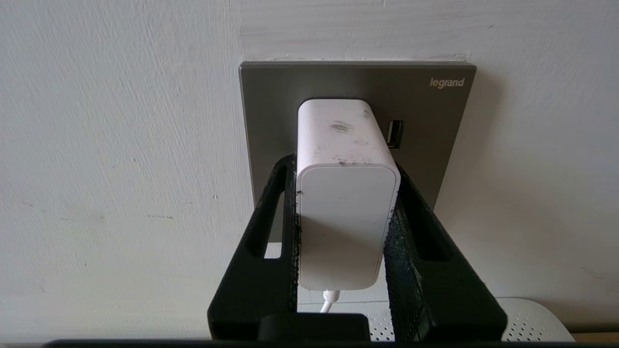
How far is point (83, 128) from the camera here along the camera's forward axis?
0.13 meters

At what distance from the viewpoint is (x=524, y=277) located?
0.640 feet

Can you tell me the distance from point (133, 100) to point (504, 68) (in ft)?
0.49

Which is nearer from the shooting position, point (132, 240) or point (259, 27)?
point (259, 27)

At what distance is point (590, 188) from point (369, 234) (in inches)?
5.29

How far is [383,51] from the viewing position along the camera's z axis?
0.12 meters

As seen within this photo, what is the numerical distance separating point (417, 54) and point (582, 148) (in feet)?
0.31

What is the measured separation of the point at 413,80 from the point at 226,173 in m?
0.09

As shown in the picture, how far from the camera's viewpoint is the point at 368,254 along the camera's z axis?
0.11 meters

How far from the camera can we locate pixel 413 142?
5.22 inches

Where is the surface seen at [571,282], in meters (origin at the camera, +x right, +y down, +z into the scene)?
(0.168, 0.067, 0.200)

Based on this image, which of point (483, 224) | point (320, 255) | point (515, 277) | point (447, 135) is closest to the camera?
point (320, 255)

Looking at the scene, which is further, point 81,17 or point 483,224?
point 483,224

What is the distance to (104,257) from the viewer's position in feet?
0.59

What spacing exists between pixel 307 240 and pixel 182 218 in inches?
3.44

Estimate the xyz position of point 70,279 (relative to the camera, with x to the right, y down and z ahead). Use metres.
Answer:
(-0.143, 0.060, 0.188)

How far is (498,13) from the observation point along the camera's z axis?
0.365 feet

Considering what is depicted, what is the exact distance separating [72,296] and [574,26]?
0.953 ft

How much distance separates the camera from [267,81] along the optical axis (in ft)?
0.38

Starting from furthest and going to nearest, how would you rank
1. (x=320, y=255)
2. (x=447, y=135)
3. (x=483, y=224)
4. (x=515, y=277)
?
(x=515, y=277) → (x=483, y=224) → (x=447, y=135) → (x=320, y=255)

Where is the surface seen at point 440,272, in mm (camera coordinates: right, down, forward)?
(31, 22, 75)

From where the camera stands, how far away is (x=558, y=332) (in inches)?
7.53
